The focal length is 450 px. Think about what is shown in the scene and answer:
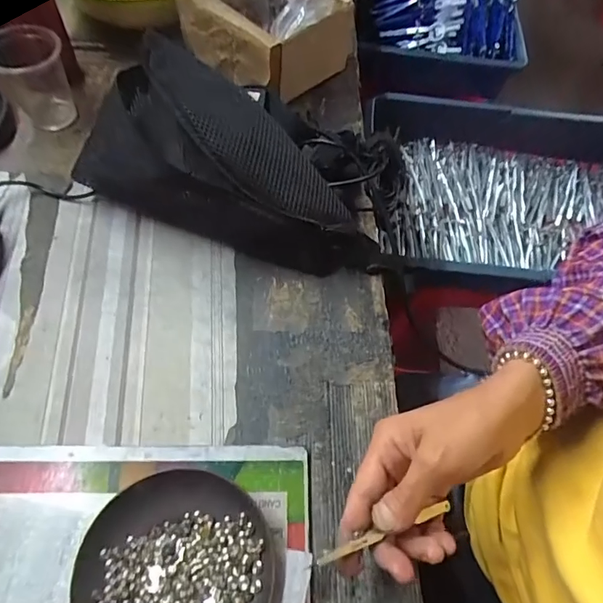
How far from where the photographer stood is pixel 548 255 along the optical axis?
60.1cm

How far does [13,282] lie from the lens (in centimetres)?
37.8

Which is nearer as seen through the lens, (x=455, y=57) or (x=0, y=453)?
(x=0, y=453)

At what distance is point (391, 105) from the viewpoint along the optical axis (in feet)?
2.04

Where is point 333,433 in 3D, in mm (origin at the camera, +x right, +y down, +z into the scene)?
(24, 100, 343)

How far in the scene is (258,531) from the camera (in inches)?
11.42

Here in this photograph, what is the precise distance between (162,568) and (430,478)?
0.17m

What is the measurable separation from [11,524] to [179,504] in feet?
0.35

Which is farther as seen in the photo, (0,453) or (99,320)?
(99,320)

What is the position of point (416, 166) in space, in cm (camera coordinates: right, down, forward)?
(16.4, -19.3, 64.6)

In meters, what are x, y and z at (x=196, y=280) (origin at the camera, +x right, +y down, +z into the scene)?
(-0.092, -0.019, 0.395)

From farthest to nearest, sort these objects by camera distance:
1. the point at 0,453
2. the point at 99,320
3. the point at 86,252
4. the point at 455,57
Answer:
the point at 455,57
the point at 86,252
the point at 99,320
the point at 0,453

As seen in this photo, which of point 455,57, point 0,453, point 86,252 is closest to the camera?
point 0,453

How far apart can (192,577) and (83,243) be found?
0.941ft

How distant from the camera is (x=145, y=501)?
0.29 m

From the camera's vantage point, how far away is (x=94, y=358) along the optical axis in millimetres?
352

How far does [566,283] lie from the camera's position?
0.38 meters

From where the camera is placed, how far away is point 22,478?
1.012 ft

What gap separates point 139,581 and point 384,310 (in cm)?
26.3

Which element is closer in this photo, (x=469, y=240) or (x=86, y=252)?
(x=86, y=252)

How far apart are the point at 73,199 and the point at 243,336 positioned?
208mm

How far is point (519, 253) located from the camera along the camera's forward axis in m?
0.60

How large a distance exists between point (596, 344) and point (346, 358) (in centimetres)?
17.2
